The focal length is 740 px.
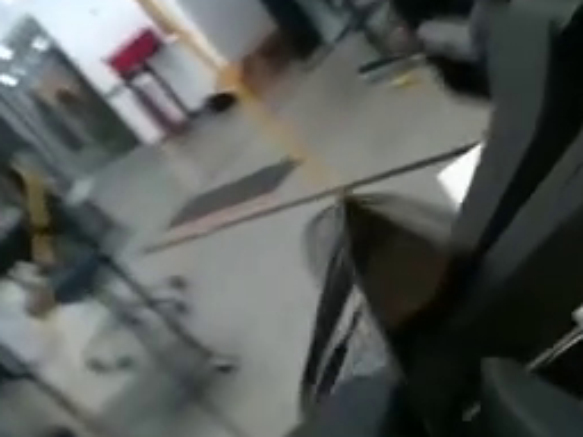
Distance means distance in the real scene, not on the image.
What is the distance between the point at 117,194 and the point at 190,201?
1.682 ft

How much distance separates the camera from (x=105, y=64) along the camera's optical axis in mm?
5095

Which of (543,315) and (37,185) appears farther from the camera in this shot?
(37,185)

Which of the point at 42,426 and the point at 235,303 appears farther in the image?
the point at 235,303

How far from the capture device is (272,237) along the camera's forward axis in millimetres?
3852

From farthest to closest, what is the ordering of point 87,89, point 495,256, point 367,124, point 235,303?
point 87,89, point 367,124, point 235,303, point 495,256

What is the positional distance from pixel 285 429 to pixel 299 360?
1.145ft

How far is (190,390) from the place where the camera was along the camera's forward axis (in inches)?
120.84

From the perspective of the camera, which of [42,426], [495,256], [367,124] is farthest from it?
[367,124]

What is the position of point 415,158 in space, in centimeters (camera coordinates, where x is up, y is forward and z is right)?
(27.4, 336.3, 57.6)

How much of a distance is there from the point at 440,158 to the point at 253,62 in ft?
9.63

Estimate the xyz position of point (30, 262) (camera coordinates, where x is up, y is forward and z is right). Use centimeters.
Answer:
(-16.3, 273.0, -92.4)

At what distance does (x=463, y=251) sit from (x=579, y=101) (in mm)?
44

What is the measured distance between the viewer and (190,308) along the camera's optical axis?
3.85 metres

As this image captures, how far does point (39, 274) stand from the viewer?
2.94m

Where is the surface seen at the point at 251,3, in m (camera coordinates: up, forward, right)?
(1.609, 5.673, -0.280)

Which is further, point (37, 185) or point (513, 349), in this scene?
point (37, 185)

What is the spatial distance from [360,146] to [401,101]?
1.273 ft

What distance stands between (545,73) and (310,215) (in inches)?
142.26

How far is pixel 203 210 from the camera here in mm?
5055

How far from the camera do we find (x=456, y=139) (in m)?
3.23

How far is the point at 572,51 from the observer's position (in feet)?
0.53

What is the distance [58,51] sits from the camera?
500.1cm
